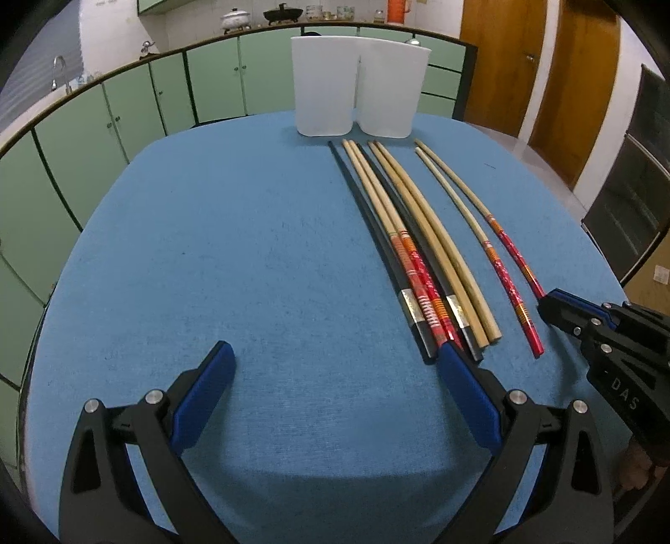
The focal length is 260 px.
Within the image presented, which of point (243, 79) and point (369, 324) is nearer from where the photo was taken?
point (369, 324)

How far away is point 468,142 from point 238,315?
0.362 metres

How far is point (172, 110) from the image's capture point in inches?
50.57

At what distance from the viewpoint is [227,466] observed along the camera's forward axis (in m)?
0.083

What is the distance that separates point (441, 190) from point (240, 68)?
1.965 meters

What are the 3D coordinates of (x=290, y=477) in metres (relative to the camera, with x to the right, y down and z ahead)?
(-0.020, 0.087, 0.083)

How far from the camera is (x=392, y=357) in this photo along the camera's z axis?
0.120 metres

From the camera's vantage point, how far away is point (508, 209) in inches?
7.94

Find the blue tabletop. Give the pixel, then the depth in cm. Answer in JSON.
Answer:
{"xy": [235, 260], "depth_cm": 15.5}

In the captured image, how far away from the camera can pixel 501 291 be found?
144 mm

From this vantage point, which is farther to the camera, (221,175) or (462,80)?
(462,80)

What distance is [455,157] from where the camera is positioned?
258 millimetres

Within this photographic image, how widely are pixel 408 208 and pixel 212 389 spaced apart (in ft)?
0.575

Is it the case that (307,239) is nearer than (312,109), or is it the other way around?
(307,239)

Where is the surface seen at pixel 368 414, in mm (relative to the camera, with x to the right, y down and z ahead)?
(15, 63, 102)

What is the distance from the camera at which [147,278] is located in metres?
0.145

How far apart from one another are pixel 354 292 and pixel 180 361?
0.104m

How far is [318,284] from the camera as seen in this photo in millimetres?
145
